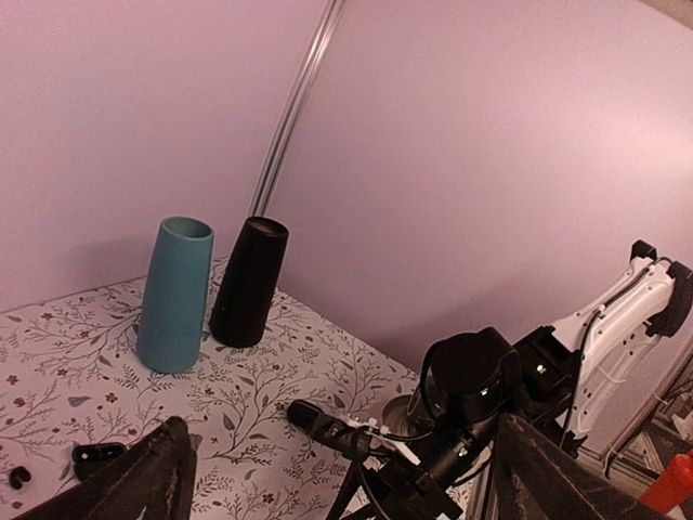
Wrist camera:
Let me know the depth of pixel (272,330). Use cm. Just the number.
68.6
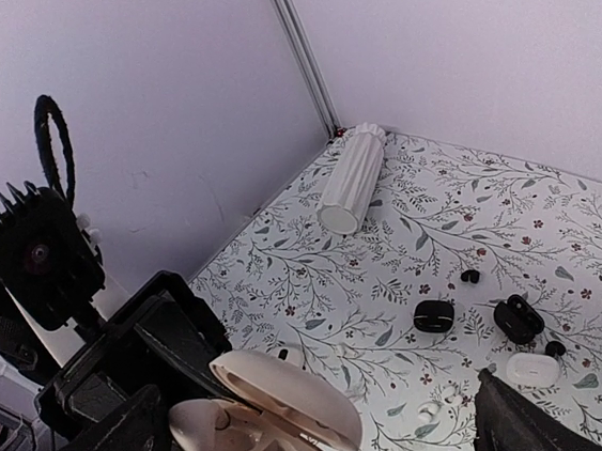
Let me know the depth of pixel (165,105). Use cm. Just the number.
62.4
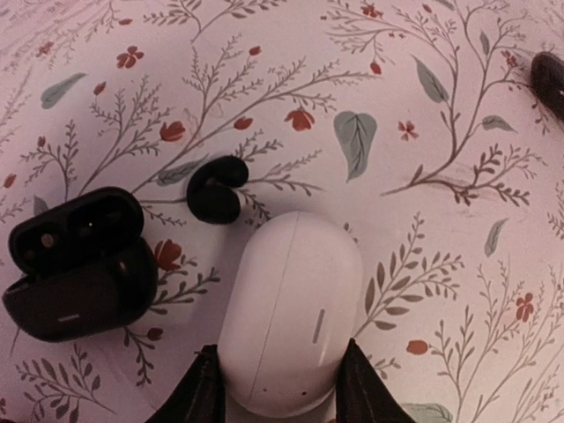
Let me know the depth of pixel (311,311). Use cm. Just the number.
8.0
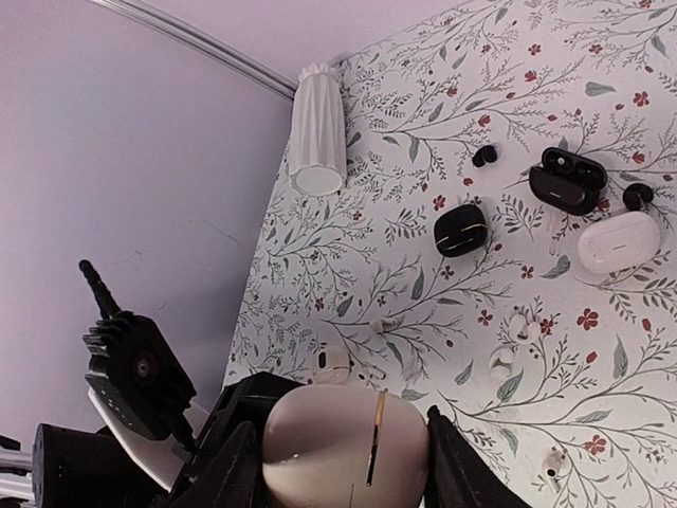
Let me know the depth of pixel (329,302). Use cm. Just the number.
46.1
